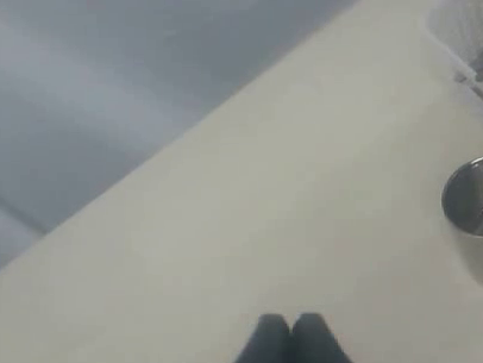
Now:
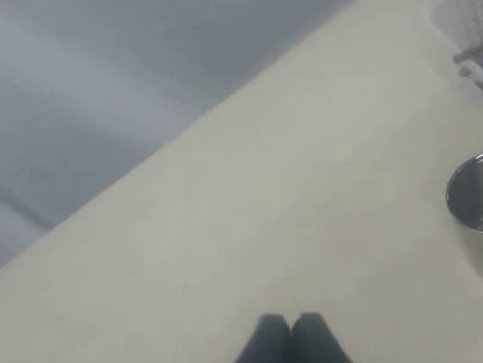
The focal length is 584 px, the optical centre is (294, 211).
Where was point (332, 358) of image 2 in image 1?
on the gripper
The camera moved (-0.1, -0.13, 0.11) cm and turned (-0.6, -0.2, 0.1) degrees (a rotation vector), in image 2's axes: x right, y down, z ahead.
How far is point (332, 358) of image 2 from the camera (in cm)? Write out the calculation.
Match in image 1: it moves with the camera, so can't triangulate
Depth ≈ 9.7 cm
